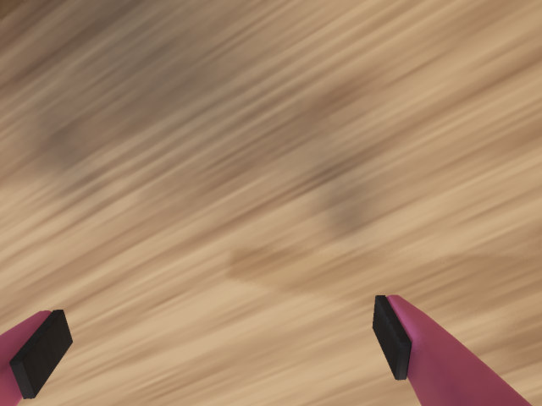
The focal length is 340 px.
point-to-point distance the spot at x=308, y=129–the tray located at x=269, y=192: 2.0 cm.
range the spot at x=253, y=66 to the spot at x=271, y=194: 3.5 cm.
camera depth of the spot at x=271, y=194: 9.7 cm.
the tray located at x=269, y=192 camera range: 9.7 cm.
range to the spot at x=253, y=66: 9.2 cm.
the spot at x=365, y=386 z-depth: 10.3 cm.
